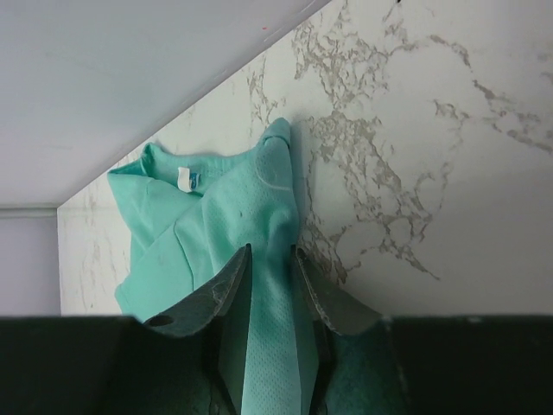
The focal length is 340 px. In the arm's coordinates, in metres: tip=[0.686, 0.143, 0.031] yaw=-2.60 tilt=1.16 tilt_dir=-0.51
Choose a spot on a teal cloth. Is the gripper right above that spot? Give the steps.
Teal cloth: at (187, 233)
Where the gripper would land: (273, 255)
Offset right in the picture ≈ -0.080 m
Offset up in the picture ≈ 0.008 m
Picture right, in the arm's axes = (cos(yaw), sin(yaw)) = (cos(-2.60), sin(-2.60)) = (-0.857, -0.516)
Picture up, in the arm's axes = (-sin(yaw), cos(yaw)) = (0.516, -0.857)
Move = offset right × picture right + offset up × picture up = -0.080 × (-0.857, -0.516) + 0.008 × (0.516, -0.857) = (0.073, 0.034) m
Goal = tip + move = (0.686, 0.143) + (0.073, 0.034) = (0.759, 0.177) m
Distance to move = √(0.073² + 0.034²) = 0.081 m
Lined up (within 0.02 m)? 0.081 ≥ 0.02, so no
